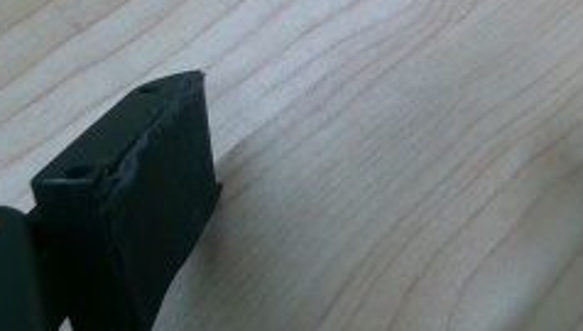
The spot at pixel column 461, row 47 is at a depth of 4.3 inches.
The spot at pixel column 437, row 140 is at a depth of 4.0 inches.
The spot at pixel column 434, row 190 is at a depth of 3.9 inches.
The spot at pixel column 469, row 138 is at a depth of 4.0 inches.
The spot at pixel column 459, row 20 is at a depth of 4.4 inches.
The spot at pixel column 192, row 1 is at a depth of 4.8 inches.
